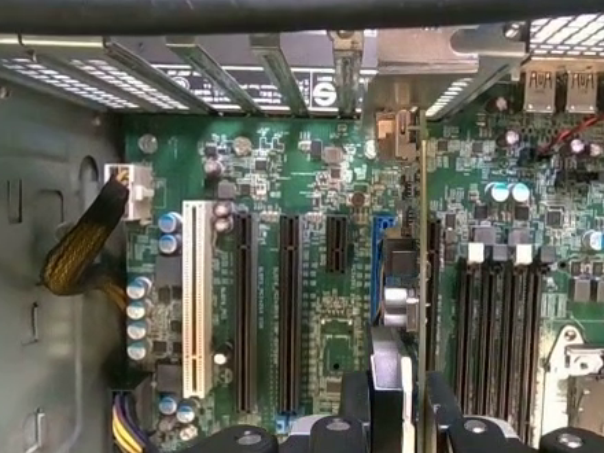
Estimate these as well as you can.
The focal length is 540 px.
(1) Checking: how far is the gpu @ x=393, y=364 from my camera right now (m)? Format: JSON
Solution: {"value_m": 0.140}
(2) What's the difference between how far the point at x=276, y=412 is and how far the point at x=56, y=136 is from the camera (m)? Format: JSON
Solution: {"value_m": 0.035}
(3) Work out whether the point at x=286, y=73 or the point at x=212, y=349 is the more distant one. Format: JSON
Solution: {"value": "point at x=212, y=349"}
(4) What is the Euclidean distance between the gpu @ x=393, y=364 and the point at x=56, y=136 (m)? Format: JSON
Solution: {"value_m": 0.152}
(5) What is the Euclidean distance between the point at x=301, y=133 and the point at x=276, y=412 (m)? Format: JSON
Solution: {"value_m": 0.127}
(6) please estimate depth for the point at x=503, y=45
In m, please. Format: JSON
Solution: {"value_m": 0.128}
